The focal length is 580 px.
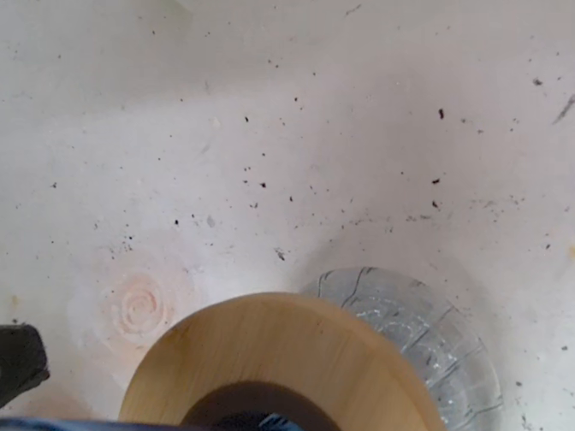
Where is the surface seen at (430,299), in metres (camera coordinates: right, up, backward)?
(0.058, -0.033, -0.224)

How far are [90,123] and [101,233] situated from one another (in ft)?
0.174

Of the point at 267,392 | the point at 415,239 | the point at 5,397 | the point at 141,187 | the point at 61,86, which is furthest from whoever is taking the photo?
the point at 61,86

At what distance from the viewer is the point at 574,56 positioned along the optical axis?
0.207m

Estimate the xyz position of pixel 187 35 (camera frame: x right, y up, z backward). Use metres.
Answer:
(-0.045, 0.078, -0.287)

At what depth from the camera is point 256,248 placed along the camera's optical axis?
275 millimetres

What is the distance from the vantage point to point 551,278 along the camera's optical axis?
0.213 meters

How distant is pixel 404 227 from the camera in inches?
9.47

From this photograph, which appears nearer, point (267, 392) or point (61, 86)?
point (267, 392)

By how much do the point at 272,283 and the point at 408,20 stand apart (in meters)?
0.125

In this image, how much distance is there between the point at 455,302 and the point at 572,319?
47 millimetres

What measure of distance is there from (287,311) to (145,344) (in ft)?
0.603

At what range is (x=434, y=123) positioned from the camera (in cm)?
23.3

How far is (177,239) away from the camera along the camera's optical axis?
0.296m

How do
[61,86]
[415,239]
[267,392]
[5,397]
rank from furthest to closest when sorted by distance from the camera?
1. [61,86]
2. [415,239]
3. [5,397]
4. [267,392]

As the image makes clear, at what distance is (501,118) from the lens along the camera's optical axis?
0.722ft

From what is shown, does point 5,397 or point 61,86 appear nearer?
point 5,397

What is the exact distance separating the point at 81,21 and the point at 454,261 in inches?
8.67

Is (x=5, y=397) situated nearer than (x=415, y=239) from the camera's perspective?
Yes

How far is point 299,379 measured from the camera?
0.471ft

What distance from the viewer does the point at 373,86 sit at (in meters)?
0.244

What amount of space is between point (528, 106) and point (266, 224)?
4.92 inches

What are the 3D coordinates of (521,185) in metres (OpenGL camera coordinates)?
(0.093, 0.011, -0.217)
